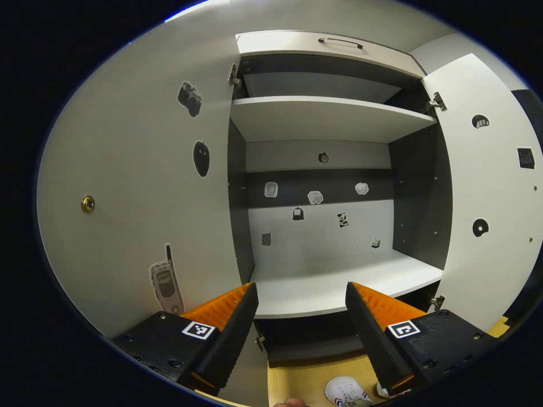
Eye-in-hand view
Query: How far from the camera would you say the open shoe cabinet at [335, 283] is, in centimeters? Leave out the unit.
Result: 36
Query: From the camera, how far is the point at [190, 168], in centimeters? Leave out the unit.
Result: 15
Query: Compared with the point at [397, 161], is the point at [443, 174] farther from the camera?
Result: No.
